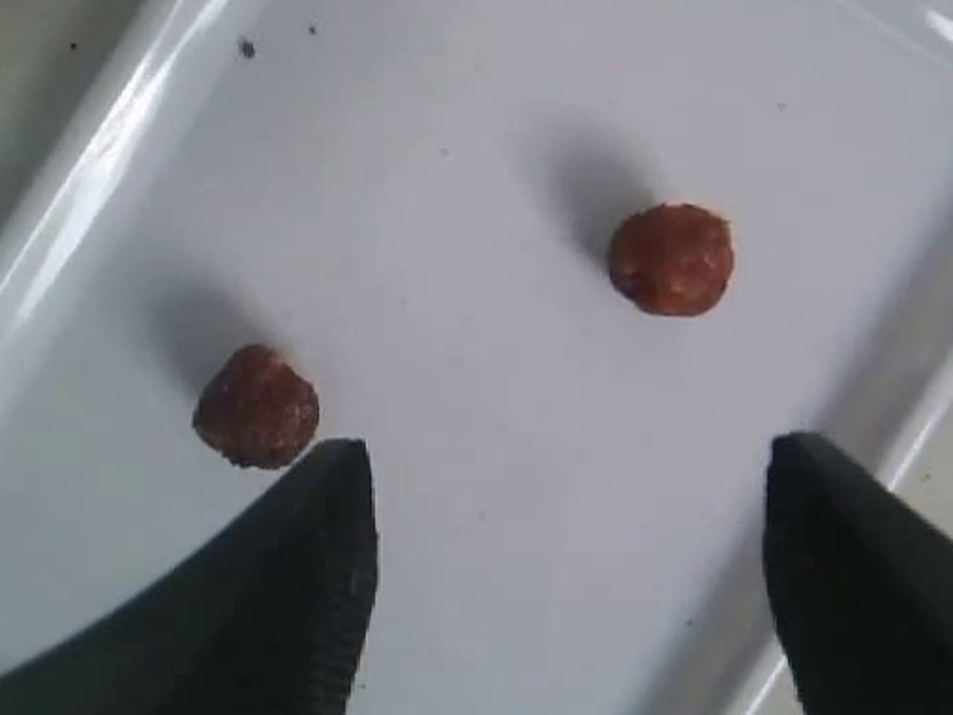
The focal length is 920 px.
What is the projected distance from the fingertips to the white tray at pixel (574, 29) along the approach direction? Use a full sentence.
The white tray lies ahead of the gripper tips, along the gripper axis, by 11.7 cm.
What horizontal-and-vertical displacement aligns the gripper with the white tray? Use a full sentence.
For a straight-on approach to the white tray, shift the end effector 0.3 cm to the right and 4.6 cm up.
